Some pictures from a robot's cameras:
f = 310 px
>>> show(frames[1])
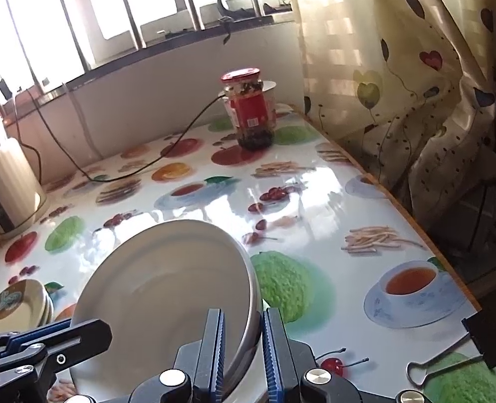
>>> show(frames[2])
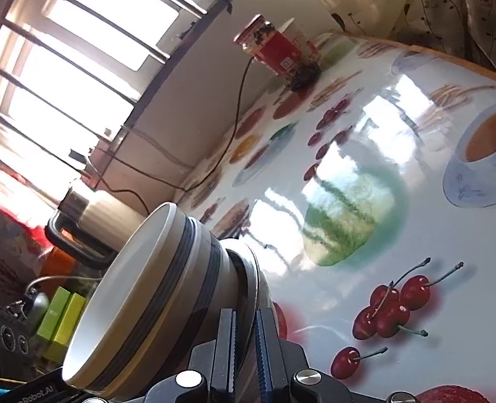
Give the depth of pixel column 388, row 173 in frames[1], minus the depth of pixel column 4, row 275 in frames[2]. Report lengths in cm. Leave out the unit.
-33.6

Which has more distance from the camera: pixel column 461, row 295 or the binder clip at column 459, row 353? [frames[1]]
pixel column 461, row 295

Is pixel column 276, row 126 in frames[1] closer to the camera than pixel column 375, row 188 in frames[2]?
no

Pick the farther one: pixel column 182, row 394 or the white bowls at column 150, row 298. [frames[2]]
white bowls at column 150, row 298

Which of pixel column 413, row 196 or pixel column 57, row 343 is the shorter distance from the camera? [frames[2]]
pixel column 413, row 196

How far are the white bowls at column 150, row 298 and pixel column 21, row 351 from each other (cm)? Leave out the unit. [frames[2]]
20.0

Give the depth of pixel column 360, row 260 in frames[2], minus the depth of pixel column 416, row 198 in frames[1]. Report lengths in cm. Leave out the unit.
-34.2

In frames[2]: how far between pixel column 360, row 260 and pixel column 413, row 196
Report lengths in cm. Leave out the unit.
5.2

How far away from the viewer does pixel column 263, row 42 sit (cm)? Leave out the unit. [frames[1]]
64.6

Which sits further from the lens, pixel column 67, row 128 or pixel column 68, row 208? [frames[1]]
pixel column 67, row 128

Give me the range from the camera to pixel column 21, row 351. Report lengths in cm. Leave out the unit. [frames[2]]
18.8

